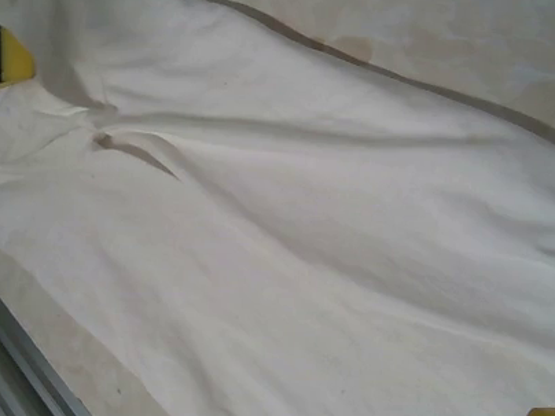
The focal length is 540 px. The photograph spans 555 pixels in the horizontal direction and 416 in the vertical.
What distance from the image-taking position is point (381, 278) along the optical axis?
0.268 meters

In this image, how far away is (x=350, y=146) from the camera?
287 millimetres

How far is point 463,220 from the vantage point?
25.4 cm

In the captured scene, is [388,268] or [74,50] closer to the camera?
[388,268]

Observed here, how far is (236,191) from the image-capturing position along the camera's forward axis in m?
0.321

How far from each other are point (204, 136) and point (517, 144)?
178 mm

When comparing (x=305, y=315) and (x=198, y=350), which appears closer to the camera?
(x=305, y=315)

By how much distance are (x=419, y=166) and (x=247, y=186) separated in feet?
0.329

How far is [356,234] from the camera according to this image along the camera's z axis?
0.915 feet

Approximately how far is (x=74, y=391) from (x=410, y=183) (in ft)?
0.869

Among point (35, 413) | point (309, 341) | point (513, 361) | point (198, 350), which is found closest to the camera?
point (513, 361)

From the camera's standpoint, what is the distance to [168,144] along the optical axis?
355mm

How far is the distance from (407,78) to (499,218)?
0.086 meters

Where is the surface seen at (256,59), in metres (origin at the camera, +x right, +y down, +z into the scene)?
(-0.013, -0.088, 0.325)

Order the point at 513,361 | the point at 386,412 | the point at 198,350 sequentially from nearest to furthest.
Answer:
the point at 513,361 → the point at 386,412 → the point at 198,350

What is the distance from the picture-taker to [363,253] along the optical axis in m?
0.275

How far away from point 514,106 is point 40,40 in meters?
0.372

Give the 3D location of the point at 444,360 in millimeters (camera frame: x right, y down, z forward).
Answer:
(76, 70, 247)

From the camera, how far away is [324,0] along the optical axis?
1.025 feet

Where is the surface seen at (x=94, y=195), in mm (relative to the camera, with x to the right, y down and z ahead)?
(-132, -9, 383)

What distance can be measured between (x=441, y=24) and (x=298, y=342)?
177 millimetres

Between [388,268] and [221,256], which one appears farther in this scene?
[221,256]

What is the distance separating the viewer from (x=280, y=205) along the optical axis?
0.304 metres
